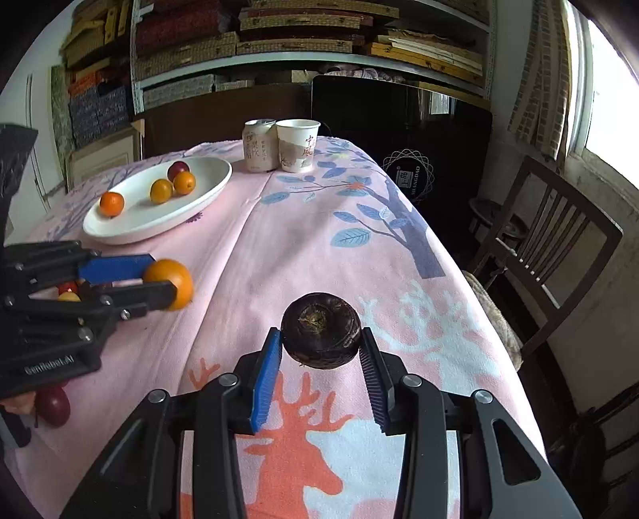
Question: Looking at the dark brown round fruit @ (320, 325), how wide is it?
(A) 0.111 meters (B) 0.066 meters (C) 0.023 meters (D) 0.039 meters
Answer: D

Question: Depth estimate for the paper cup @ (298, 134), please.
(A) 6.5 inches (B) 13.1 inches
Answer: B

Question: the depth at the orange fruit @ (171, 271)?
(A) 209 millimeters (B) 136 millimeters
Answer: B

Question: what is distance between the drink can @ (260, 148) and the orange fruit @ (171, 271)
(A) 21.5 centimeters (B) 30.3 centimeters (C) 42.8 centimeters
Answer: B

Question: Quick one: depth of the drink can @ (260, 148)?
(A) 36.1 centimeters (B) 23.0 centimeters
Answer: A

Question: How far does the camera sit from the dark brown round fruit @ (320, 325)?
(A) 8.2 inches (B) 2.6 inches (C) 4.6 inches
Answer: C

